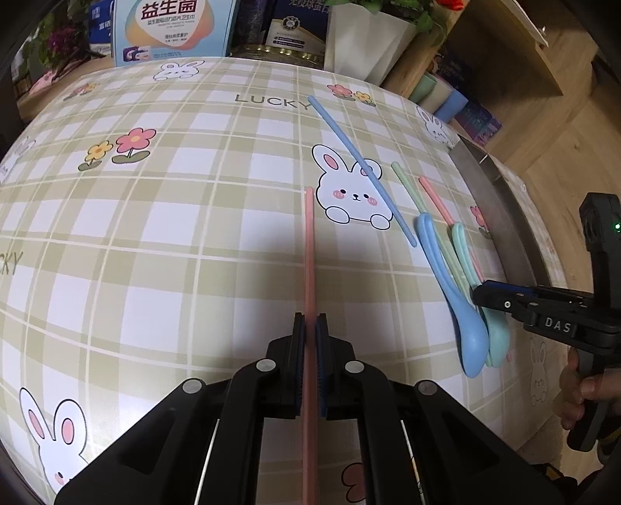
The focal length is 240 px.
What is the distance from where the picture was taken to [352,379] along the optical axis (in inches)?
2.90

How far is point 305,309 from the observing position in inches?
5.42

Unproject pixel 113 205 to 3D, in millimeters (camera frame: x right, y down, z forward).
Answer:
(-140, -38, 126)

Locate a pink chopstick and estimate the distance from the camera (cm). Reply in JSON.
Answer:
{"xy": [309, 248], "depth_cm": 15.7}

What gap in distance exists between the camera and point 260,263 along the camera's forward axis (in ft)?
0.469

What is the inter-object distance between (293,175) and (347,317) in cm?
11.8

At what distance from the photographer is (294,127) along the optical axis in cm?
22.0

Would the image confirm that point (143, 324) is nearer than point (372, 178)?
Yes

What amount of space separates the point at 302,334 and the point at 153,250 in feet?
0.337

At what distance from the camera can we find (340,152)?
220 mm

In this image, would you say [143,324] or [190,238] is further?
[190,238]

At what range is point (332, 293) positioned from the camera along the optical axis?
0.485 feet

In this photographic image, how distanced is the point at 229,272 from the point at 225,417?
9.2 centimetres

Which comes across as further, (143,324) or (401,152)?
(401,152)

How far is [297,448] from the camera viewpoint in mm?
98

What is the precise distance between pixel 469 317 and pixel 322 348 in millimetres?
141

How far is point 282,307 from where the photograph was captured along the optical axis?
0.135 metres

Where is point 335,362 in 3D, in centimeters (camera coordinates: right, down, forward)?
(1.0, 4.0, 8.5)
